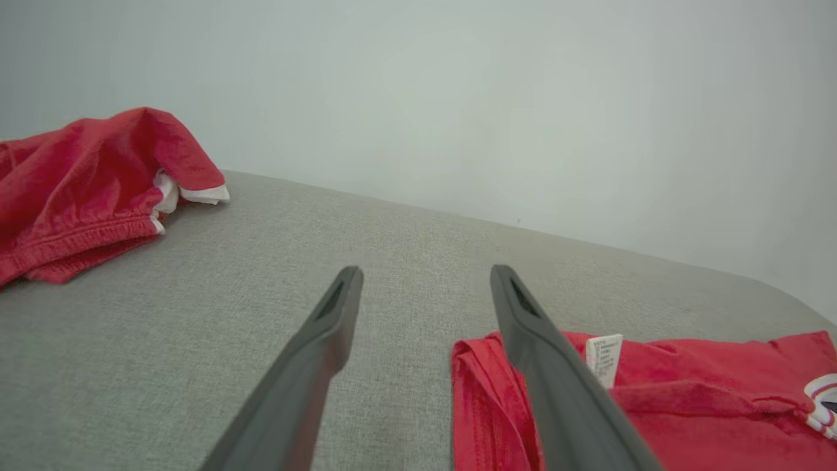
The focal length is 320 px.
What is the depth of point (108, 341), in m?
0.176
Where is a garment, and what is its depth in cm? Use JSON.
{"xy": [94, 175], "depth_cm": 20.4}
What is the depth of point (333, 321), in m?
0.078
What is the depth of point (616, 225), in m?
0.740
